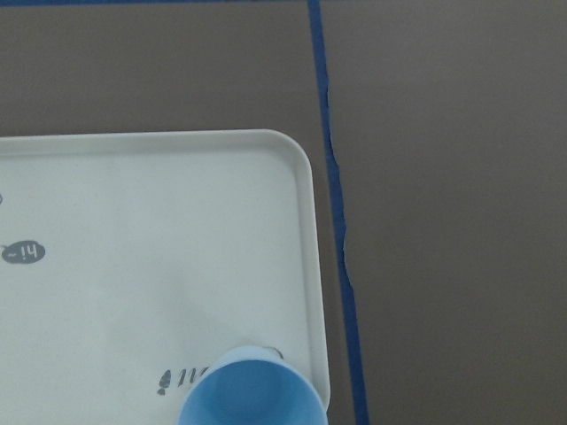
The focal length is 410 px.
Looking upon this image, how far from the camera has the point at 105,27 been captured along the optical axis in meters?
0.311

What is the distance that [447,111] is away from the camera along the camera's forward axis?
0.333 metres

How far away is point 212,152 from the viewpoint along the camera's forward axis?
30.7cm

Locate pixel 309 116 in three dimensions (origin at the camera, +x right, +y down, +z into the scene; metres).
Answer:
(0.020, -0.077, 0.320)

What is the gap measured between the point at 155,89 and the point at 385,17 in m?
0.194

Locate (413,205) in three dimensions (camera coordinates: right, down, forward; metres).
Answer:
(0.100, -0.007, 0.320)

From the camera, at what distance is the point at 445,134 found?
0.330 metres

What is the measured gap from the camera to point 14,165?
29.1 cm

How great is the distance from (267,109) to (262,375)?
196 mm

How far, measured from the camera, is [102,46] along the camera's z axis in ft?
1.015

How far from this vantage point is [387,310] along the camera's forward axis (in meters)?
0.308

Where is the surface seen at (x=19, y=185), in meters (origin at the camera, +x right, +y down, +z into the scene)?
(-0.186, -0.021, 0.290)

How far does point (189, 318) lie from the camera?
29.1 centimetres

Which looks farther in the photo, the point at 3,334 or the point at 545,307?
the point at 545,307

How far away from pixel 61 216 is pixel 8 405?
0.130m

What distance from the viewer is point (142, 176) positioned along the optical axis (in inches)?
11.80

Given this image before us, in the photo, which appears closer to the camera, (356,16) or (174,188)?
(174,188)

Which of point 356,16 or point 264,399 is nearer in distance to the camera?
point 264,399

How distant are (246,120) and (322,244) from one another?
111 mm

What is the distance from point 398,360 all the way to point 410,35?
258 mm

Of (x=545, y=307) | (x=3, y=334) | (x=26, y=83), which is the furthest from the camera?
(x=545, y=307)

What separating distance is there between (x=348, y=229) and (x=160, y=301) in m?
0.146

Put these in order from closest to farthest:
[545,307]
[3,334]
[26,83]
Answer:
[3,334]
[26,83]
[545,307]
